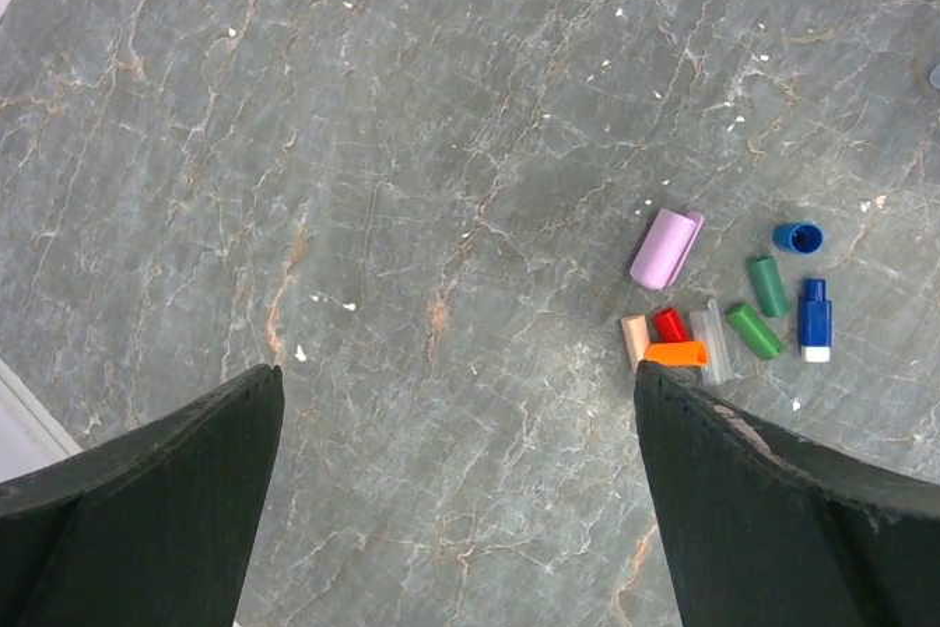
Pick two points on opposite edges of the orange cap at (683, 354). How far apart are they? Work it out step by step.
Real size ≈ 3.0 cm
Edges: (645, 354), (707, 354)
Apparent size = 707 - 645 = 62 px
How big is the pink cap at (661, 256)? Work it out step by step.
Real size ≈ 4.0 cm
Edges: (646, 287), (682, 215)
Apparent size = sqrt((682 - 646)^2 + (287 - 215)^2) = 80 px
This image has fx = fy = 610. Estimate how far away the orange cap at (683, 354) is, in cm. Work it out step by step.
Depth = focal length * real size / apparent size = 610 * 3.0 / 62 = 29.5 cm
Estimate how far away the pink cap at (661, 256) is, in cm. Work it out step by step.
Depth = focal length * real size / apparent size = 610 * 4.0 / 80 = 30.5 cm
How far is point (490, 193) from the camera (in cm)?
34.4
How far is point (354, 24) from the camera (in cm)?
35.3
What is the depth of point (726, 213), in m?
0.315
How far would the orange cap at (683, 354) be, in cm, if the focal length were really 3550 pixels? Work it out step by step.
Depth = focal length * real size / apparent size = 3550 * 3.0 / 62 = 171.8 cm
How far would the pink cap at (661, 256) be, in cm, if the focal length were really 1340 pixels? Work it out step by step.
Depth = focal length * real size / apparent size = 1340 * 4.0 / 80 = 67.0 cm
